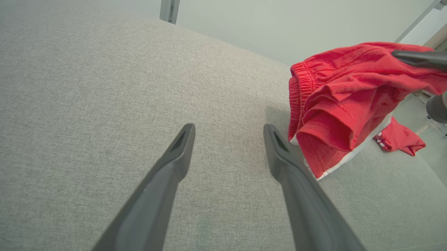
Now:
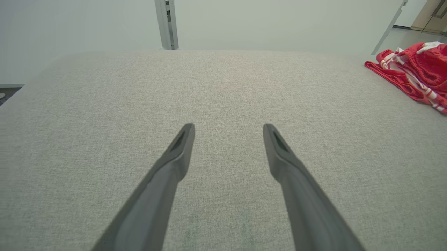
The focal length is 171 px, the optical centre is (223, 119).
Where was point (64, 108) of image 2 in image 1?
[43, 42]
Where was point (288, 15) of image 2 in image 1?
[286, 29]
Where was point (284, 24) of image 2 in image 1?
[280, 37]
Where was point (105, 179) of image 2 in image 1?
[69, 118]
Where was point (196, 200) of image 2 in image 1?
[153, 158]
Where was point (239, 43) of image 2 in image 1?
[235, 40]
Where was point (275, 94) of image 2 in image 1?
[251, 91]
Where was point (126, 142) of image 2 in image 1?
[100, 90]
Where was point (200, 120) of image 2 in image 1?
[177, 92]
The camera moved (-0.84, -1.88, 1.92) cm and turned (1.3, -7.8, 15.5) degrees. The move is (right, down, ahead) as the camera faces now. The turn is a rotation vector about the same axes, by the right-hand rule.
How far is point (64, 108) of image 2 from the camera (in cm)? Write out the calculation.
In image 1: (43, 42)
Lens distortion: too large to triangulate
Depth: about 22.8 cm
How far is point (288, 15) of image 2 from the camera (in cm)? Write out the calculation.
In image 1: (286, 29)
Lens distortion: small
Without the rotation = (286, 29) rotated by (-1.3, 7.8, -15.5) degrees = (285, 12)
Parallax in x = 285 - 288 = -3 px, too small to triangulate
Depth: about 63.7 cm
